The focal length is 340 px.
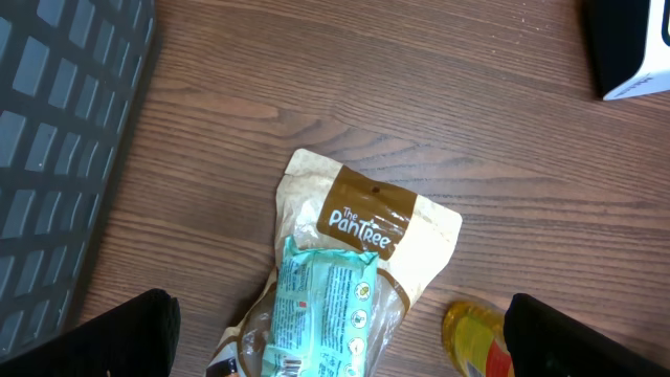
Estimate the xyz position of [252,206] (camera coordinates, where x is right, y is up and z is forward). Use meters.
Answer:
(-0.074, -0.015, 0.302)

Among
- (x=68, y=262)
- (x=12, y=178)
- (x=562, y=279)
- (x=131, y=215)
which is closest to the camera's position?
(x=12, y=178)

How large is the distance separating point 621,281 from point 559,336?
336 mm

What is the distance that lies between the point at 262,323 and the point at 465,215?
0.200 m

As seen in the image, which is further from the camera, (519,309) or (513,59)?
(513,59)

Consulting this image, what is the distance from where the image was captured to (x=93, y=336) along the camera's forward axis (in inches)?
2.63

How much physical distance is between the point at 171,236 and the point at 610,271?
16.05 inches

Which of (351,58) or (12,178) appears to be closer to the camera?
(12,178)

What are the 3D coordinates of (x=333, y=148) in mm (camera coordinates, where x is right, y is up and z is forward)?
(-3, 38, 310)

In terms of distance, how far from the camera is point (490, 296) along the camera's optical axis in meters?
0.311

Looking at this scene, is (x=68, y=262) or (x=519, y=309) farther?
(x=68, y=262)

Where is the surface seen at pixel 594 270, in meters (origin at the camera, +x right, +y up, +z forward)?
(0.244, -0.077, 0.319)

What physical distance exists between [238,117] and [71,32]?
0.139m

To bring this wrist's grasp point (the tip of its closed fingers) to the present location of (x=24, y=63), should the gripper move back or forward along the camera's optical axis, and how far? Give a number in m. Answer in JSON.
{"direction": "forward", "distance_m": 0.058}

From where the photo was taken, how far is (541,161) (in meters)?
0.322

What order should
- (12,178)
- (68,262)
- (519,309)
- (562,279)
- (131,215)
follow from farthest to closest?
(562,279)
(131,215)
(68,262)
(12,178)
(519,309)

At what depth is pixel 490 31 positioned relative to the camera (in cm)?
32.7

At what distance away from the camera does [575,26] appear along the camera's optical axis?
0.334 metres

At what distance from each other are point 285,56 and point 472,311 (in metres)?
0.281

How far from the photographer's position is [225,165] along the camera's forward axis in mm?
303

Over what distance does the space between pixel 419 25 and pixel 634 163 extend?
250 mm

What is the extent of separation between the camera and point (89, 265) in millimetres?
287

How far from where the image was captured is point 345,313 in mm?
238

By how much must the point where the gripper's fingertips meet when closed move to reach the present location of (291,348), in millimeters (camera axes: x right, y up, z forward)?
(-32, -82, 152)

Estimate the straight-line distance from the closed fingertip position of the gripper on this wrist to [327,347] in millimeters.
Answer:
168

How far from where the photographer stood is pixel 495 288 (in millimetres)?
312

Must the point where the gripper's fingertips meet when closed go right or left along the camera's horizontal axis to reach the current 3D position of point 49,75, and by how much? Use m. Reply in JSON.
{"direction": "left", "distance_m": 0.144}
